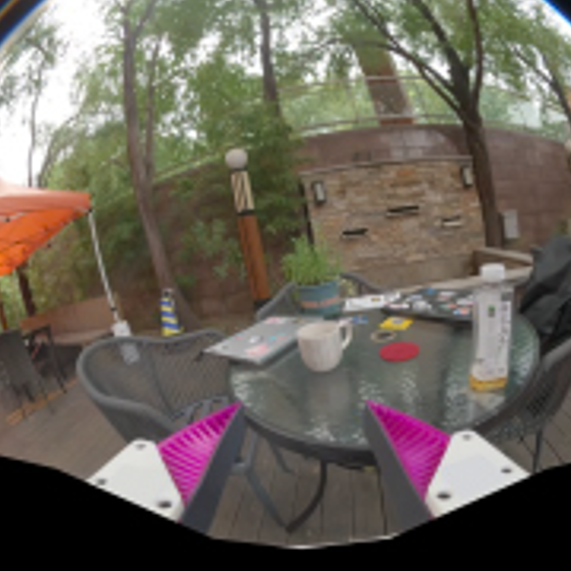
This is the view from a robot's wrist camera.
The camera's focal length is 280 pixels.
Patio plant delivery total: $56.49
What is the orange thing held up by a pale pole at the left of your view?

It is a canopy.

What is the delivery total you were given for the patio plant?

The delivery total is $56.49.

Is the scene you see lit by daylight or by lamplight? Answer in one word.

Daylight

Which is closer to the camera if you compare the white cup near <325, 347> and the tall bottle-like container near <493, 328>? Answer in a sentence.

That's the tall bottle-like container.

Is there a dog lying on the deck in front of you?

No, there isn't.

